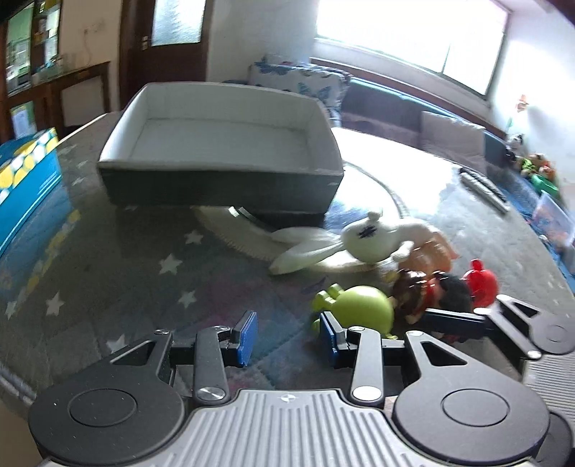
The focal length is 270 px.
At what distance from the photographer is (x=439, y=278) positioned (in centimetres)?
21.5

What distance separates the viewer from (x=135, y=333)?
0.587 feet

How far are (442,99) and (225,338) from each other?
2.842 meters

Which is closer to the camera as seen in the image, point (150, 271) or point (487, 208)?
point (150, 271)

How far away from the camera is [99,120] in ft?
1.688

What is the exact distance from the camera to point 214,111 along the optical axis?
373mm

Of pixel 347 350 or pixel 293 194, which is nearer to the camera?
pixel 347 350

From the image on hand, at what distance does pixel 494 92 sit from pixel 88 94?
4247 mm

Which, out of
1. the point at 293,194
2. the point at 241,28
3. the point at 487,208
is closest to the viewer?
the point at 293,194

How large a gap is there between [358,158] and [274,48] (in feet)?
5.632

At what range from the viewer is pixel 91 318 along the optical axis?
0.176 metres

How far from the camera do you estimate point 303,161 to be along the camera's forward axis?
38.6 cm

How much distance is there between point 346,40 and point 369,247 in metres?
2.765

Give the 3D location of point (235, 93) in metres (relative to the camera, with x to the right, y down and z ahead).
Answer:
(-0.083, -0.241, 0.354)

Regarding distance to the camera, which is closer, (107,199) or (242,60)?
(107,199)

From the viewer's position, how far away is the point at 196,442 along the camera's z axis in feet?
0.157

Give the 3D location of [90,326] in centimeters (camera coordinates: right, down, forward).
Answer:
(-16.6, 6.4, 17.0)

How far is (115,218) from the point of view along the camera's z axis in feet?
0.874

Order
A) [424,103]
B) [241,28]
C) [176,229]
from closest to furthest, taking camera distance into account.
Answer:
[176,229] < [241,28] < [424,103]

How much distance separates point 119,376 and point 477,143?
92.64 inches

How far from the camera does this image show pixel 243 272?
0.802ft

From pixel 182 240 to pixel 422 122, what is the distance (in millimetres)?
2114

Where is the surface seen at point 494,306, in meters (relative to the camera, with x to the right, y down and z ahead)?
(0.165, 0.046, 0.166)
